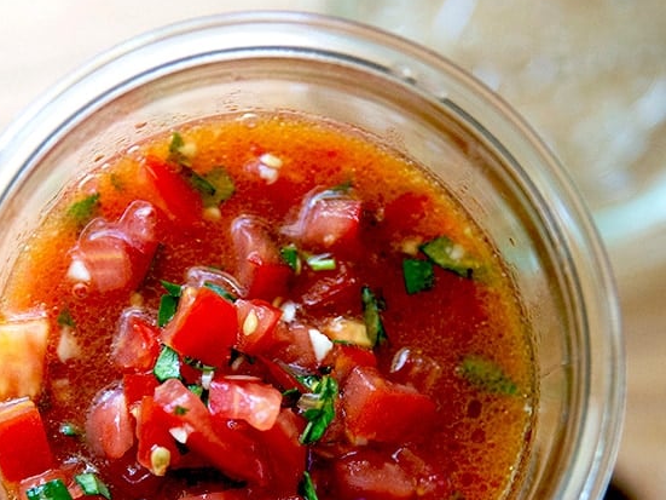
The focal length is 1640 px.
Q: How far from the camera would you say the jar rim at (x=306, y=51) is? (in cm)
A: Depth: 26.4 cm.
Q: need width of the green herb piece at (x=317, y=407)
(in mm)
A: Around 6 mm across.
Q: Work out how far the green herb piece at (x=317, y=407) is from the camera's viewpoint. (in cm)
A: That's 25.2 cm.
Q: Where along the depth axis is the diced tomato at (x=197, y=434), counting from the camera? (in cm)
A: I'd say 24.6 cm.
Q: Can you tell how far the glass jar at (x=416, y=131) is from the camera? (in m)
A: That's 0.271 m.
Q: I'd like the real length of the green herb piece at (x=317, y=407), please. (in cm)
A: Estimated 1.1 cm.
